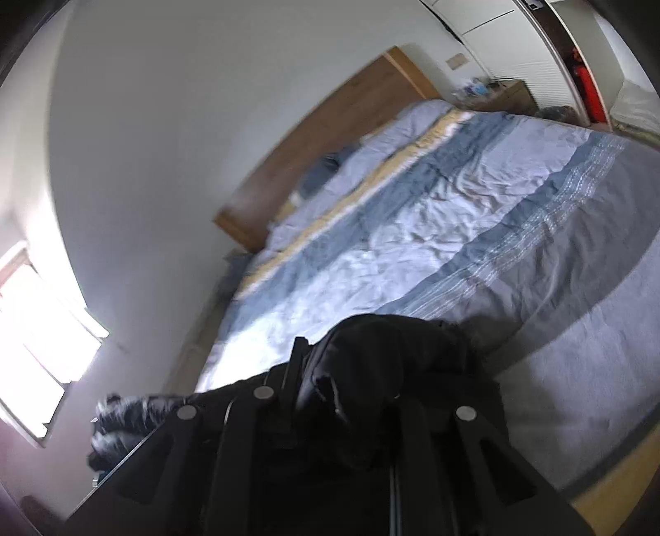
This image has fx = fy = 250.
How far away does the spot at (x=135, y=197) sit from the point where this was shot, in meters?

1.579 meters

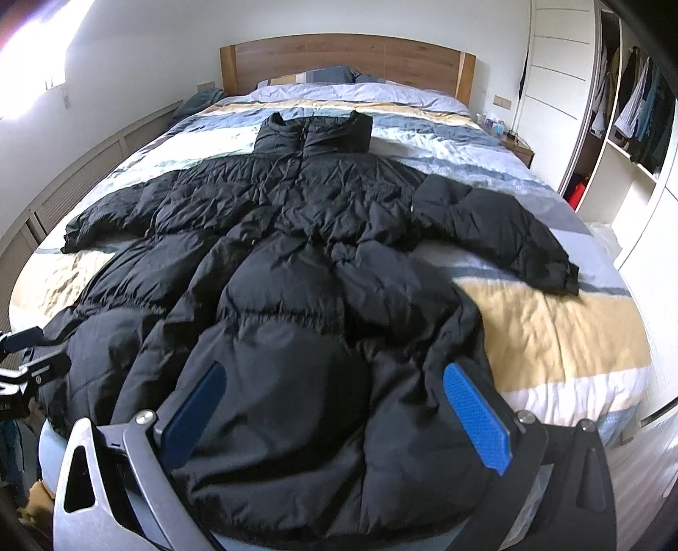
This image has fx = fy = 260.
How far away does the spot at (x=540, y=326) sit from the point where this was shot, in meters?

0.300 meters

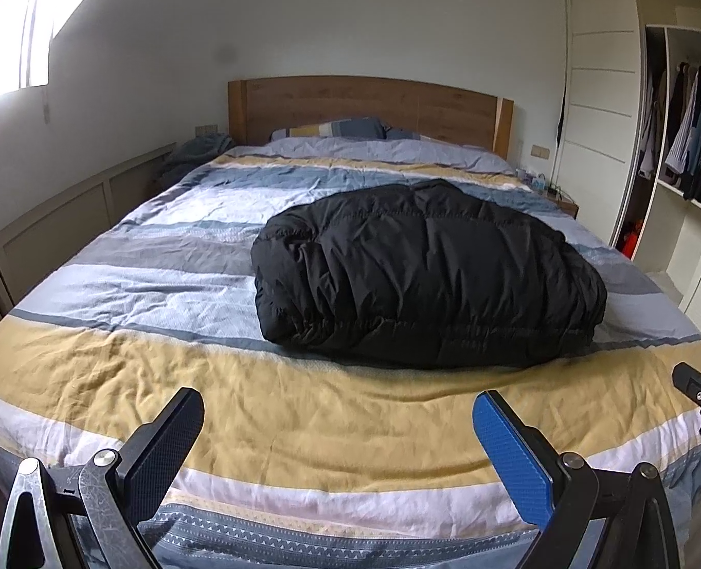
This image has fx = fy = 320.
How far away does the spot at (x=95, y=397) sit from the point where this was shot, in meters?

0.294 meters

